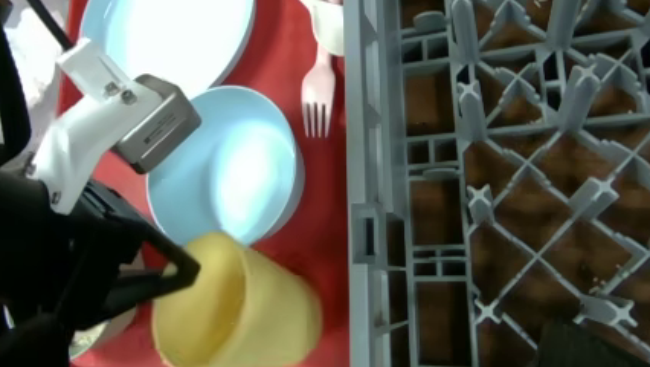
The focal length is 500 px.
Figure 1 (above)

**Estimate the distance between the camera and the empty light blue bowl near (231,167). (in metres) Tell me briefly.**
Somewhere near 0.386 m.

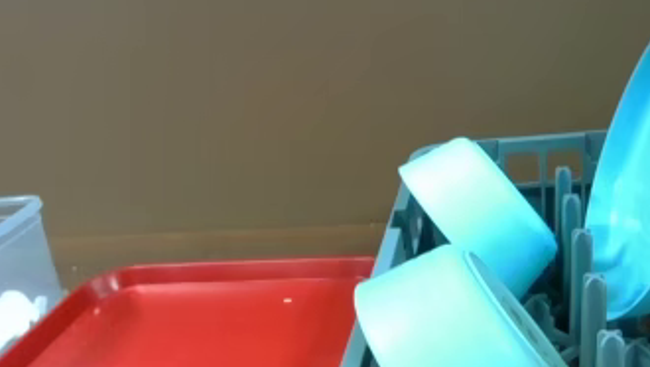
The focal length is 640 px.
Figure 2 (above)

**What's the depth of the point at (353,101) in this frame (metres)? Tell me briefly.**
Depth: 0.623 m.

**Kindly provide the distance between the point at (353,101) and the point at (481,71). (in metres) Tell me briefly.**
Close to 0.123 m.

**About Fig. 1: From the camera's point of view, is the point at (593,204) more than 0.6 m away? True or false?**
false

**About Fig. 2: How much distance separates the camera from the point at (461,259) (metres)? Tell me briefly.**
0.260 m from the camera.

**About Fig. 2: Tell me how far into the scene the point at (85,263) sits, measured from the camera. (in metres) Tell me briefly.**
It's 0.677 m away.

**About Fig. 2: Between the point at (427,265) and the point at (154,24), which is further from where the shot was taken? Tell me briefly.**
The point at (154,24) is farther.

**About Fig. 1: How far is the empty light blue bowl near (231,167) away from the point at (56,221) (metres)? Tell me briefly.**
Somewhere around 0.181 m.

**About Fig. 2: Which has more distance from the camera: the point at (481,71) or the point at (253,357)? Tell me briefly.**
the point at (481,71)

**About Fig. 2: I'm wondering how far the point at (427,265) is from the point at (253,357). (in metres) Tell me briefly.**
I get 0.230 m.

